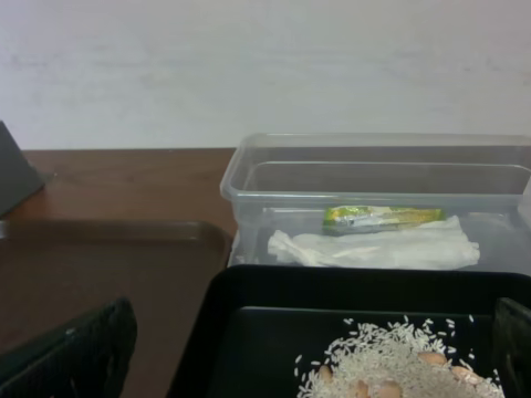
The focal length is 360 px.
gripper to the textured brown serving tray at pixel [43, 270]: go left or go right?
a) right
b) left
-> b) left
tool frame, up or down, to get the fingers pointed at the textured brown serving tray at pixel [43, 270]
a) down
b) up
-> a) down
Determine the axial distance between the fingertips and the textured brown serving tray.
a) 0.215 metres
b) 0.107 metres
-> a) 0.215 metres
